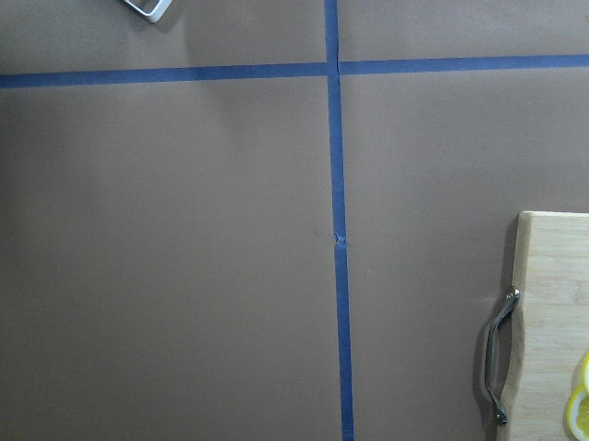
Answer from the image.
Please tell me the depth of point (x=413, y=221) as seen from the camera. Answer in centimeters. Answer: The depth is 35.1 cm.
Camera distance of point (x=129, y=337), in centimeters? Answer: About 34.7 cm.
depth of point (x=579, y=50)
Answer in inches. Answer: That's 13.6 in.
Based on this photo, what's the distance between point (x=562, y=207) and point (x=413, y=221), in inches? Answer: My estimate is 5.0 in.
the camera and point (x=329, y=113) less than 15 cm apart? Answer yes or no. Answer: No
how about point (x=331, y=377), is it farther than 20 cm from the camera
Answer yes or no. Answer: Yes
